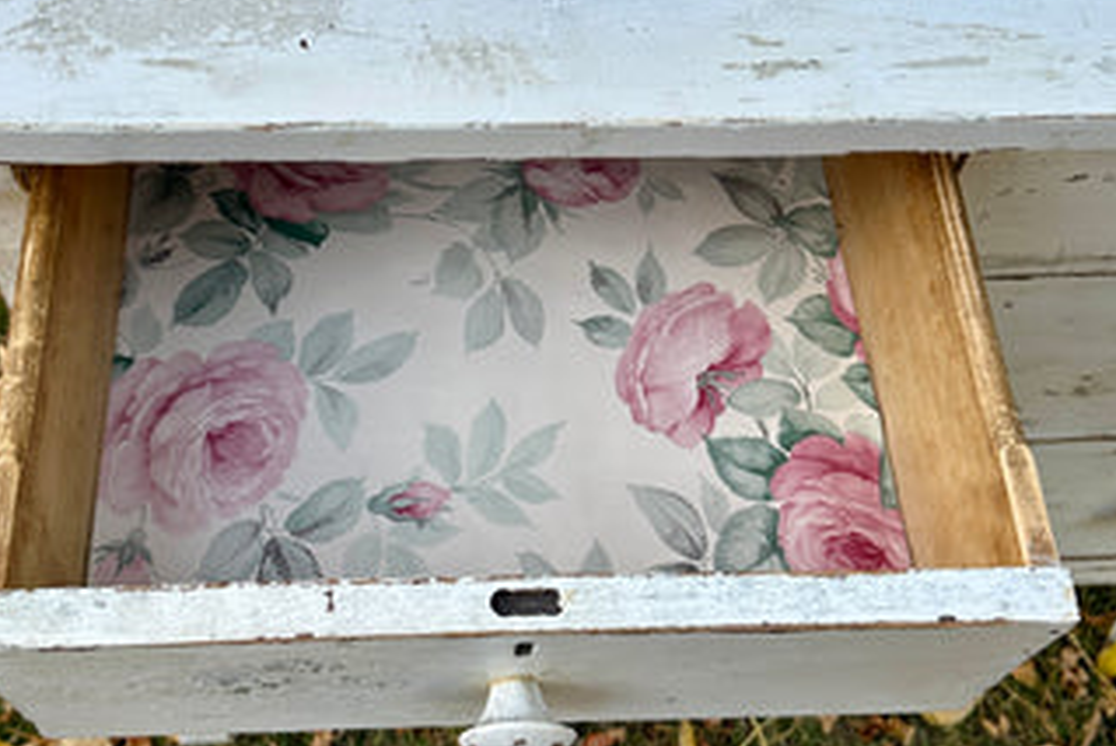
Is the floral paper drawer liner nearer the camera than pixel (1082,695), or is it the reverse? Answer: floral paper drawer liner
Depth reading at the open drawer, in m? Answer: 0.757
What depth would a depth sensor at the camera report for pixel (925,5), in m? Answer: 0.646
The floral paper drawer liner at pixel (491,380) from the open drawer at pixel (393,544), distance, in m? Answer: 0.080
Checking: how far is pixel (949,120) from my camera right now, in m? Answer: 0.623
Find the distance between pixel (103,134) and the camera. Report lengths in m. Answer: 0.616
